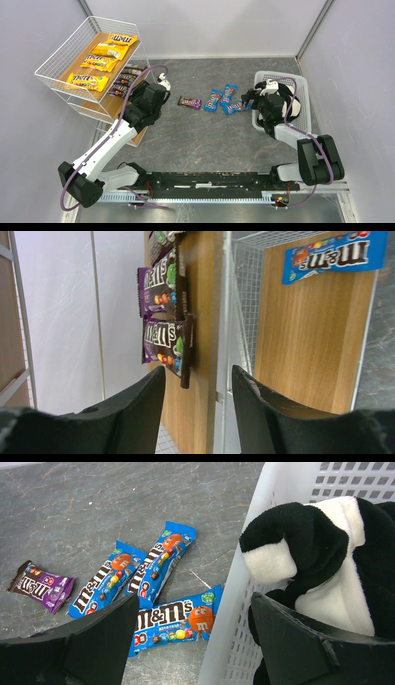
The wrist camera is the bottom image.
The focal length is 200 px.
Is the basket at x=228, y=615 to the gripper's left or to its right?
right

